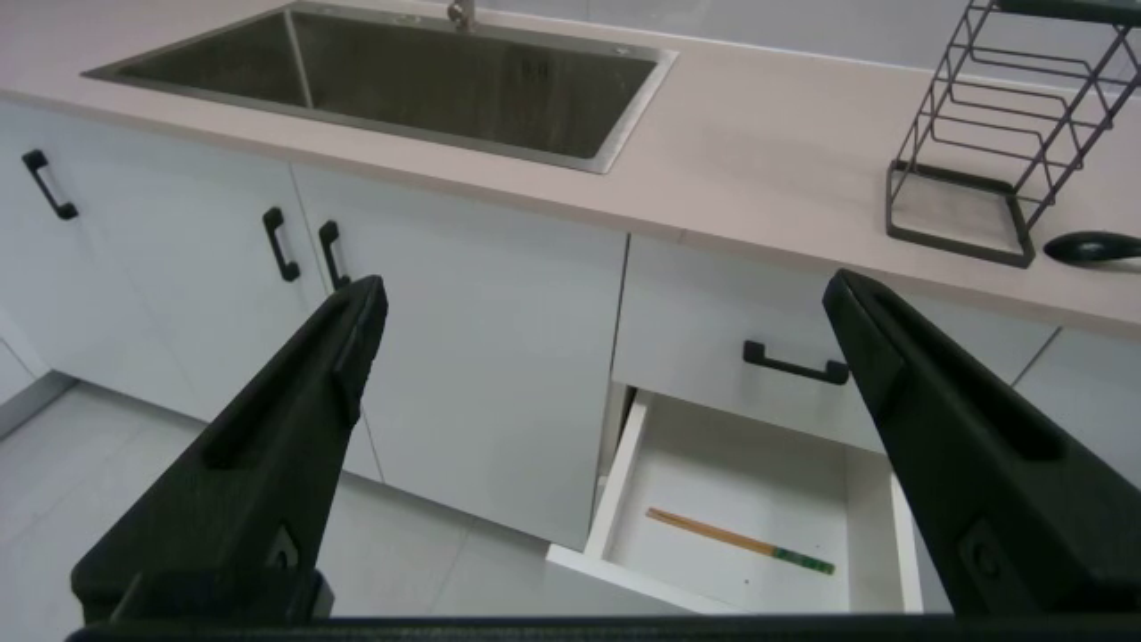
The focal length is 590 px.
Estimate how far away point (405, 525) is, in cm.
107.1
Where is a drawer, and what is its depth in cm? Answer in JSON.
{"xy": [767, 482], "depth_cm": 81.4}
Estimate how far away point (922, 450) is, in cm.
9.8
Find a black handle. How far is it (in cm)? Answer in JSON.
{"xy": [833, 375], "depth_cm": 58.0}
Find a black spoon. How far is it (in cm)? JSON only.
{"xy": [1079, 248], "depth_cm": 51.4}
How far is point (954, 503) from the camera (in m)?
0.09
